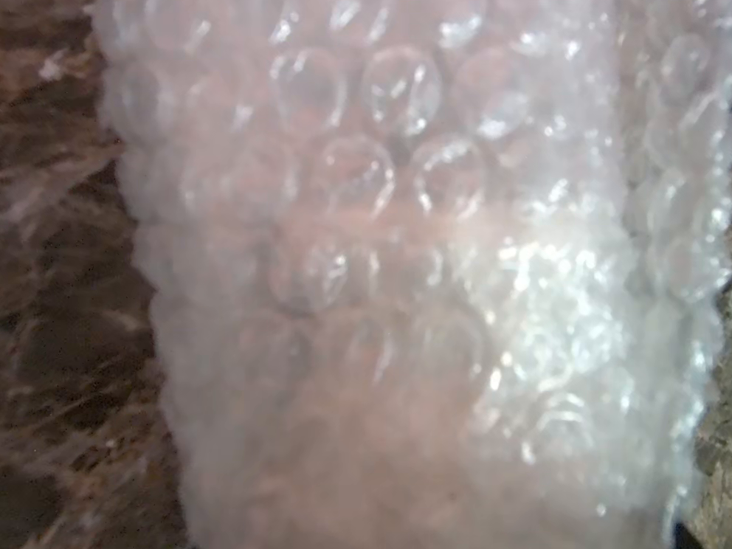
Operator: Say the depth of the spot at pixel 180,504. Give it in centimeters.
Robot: about 9.5 centimeters
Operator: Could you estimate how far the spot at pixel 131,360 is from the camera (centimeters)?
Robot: about 10.2 centimeters
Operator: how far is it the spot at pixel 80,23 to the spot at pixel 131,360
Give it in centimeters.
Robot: about 5.7 centimeters
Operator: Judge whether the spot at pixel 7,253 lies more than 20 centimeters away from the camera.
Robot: no
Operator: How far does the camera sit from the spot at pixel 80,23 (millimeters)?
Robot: about 92 millimeters
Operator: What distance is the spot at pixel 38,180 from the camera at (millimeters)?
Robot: about 94 millimeters
